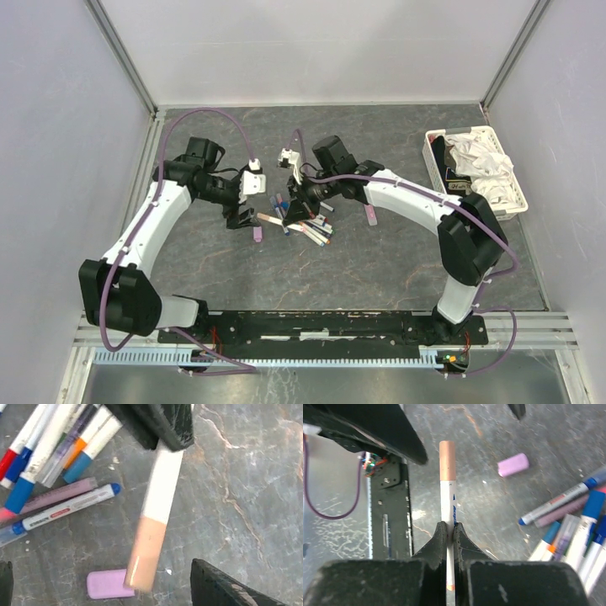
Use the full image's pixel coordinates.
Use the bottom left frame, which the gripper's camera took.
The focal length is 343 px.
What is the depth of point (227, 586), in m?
0.109
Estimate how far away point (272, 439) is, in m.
0.296
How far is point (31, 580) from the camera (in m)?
0.317
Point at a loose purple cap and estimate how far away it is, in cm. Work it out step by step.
Location: (108, 584)
Endpoints: (108, 571), (111, 598)
Span in pixels = √((111 − 108)² + (598 − 571)²) = 27 px
True span ≈ 2.4 cm
Depth = focal length × true span ÷ span in pixels = 343 × 2.4 ÷ 27 = 30.5 cm
